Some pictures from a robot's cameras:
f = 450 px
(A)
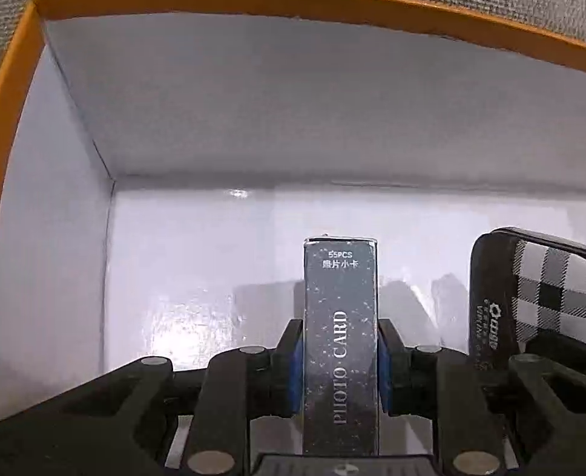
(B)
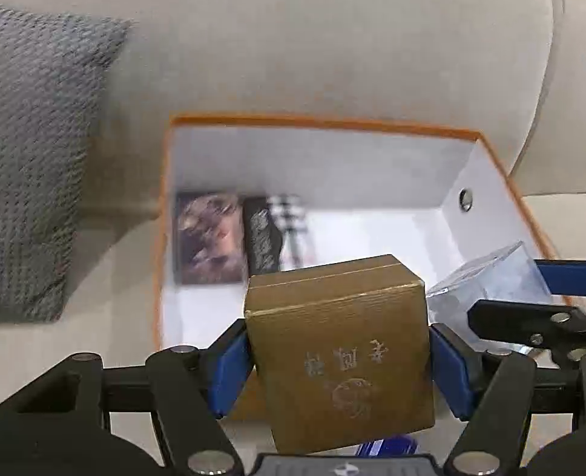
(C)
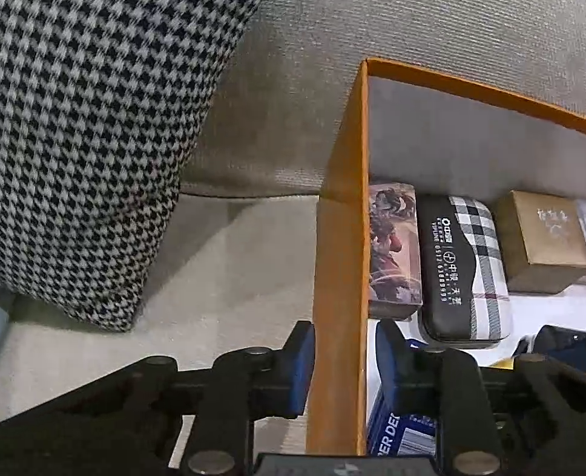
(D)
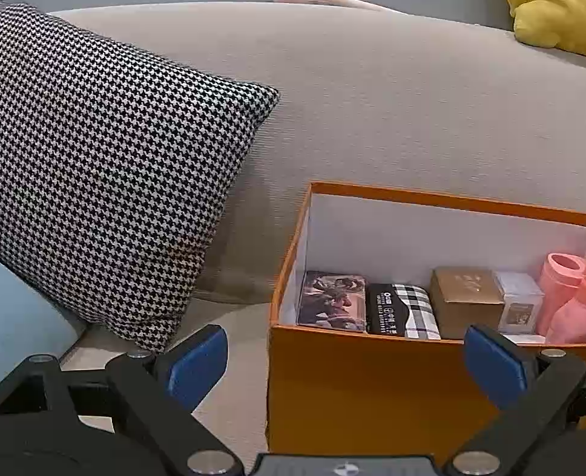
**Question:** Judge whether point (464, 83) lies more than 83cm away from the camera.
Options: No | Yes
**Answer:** No

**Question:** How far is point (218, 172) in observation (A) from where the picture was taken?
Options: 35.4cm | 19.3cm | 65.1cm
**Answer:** 19.3cm

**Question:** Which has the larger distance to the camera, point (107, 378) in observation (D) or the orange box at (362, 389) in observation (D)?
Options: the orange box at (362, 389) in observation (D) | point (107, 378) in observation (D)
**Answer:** the orange box at (362, 389) in observation (D)

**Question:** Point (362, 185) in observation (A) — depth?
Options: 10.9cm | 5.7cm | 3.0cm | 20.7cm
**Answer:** 20.7cm

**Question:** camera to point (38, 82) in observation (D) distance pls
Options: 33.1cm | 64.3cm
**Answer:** 33.1cm

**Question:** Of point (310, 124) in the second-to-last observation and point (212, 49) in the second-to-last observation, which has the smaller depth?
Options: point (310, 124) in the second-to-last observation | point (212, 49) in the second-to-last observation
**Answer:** point (212, 49) in the second-to-last observation

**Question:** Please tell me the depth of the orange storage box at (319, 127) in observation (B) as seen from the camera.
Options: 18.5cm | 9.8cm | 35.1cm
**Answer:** 35.1cm

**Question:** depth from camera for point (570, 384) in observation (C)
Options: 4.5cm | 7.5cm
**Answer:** 7.5cm

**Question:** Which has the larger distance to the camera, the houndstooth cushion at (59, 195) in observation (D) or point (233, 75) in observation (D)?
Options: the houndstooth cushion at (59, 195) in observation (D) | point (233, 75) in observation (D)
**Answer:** point (233, 75) in observation (D)

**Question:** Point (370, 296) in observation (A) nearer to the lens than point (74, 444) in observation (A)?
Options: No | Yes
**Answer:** No

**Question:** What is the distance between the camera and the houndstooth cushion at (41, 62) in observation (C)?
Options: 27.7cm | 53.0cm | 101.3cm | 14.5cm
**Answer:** 14.5cm

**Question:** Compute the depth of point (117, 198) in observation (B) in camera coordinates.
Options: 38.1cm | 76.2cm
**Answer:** 38.1cm

